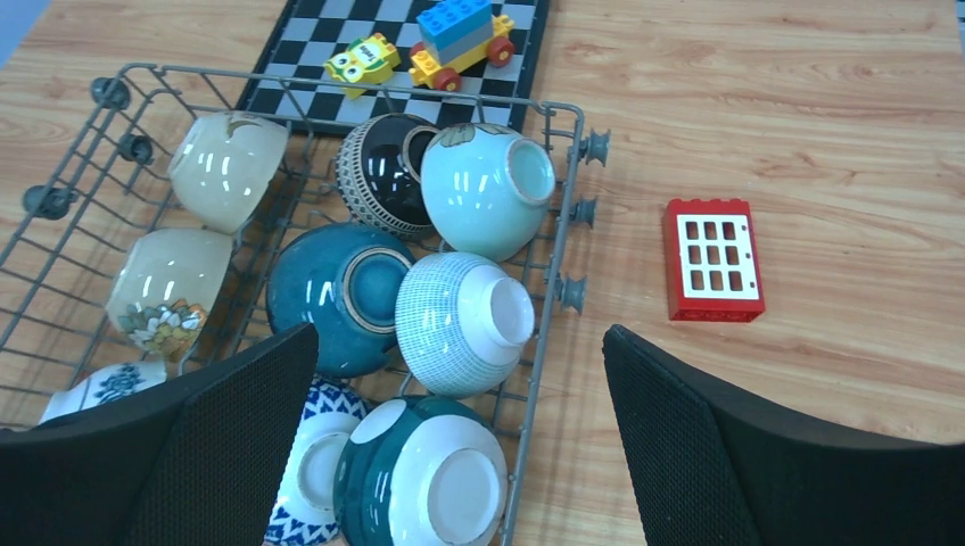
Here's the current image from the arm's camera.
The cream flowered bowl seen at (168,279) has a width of 7 centimeters.
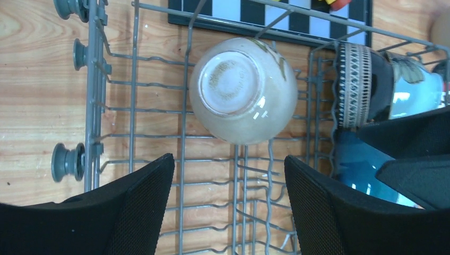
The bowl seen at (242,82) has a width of 11 centimeters.
